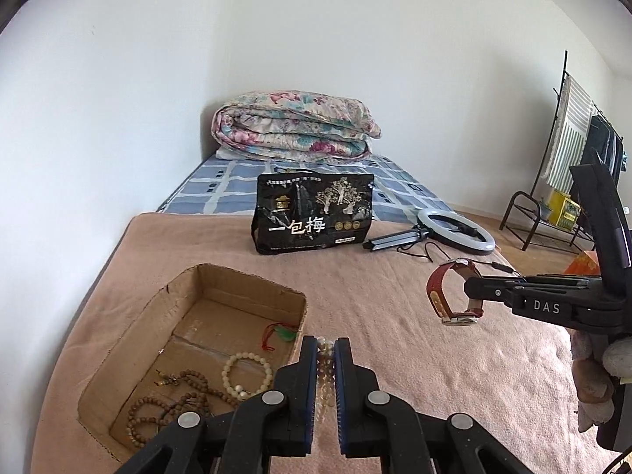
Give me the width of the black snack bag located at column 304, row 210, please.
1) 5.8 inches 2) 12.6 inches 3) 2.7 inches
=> 1
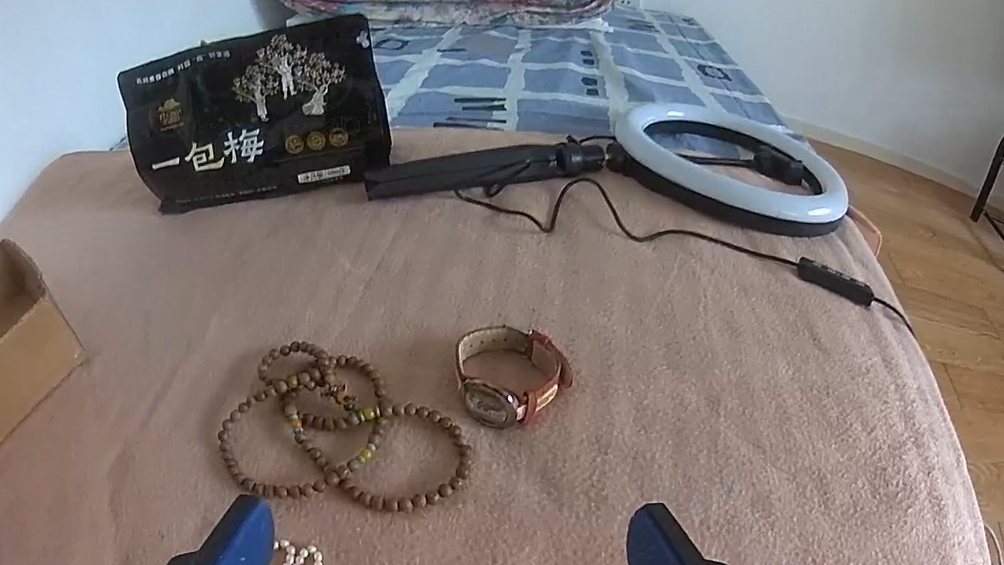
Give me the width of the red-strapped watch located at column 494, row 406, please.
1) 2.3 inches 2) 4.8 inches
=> 1
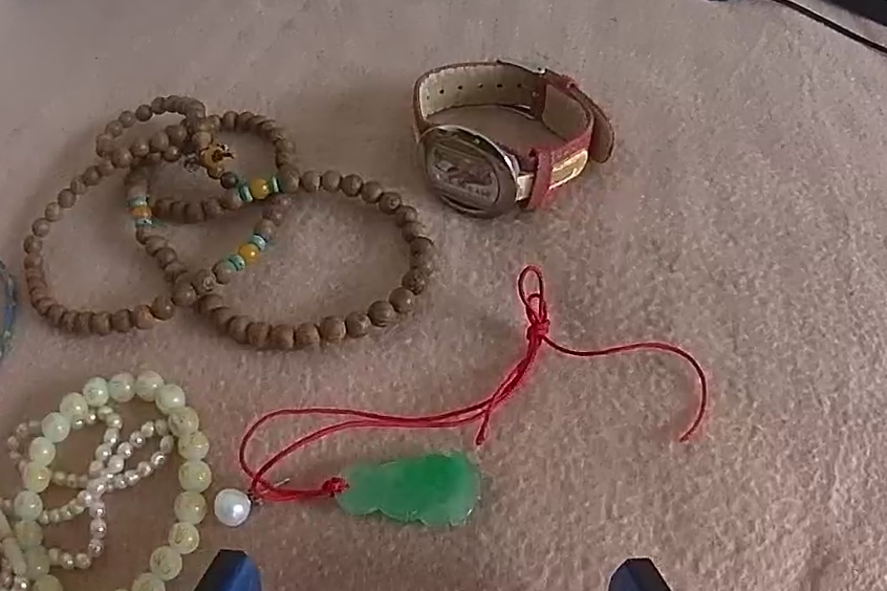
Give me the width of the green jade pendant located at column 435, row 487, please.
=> 0.6 inches
